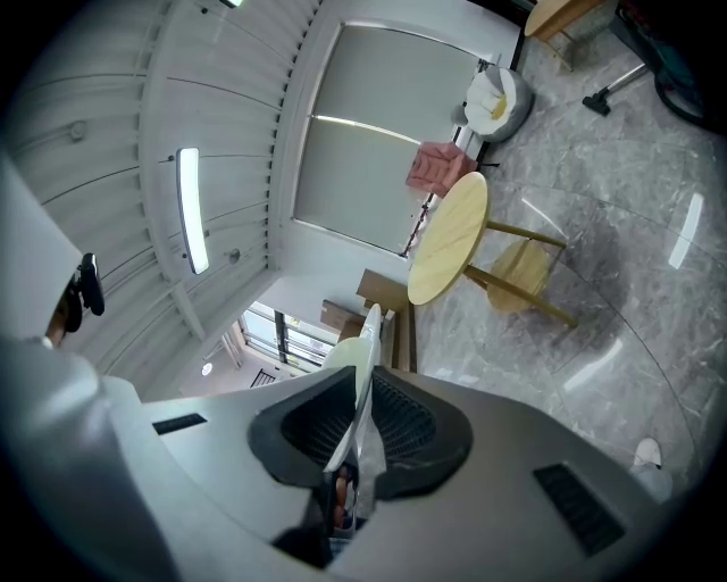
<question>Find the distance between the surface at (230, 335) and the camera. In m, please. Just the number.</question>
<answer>5.158</answer>
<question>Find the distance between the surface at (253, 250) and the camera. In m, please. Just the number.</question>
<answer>2.603</answer>
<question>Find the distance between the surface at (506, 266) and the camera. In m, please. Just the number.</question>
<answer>0.714</answer>
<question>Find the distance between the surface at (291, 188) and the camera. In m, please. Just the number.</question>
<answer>2.463</answer>
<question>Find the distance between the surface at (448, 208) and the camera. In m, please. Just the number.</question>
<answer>0.660</answer>
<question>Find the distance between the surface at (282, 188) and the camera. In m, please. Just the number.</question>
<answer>2.337</answer>
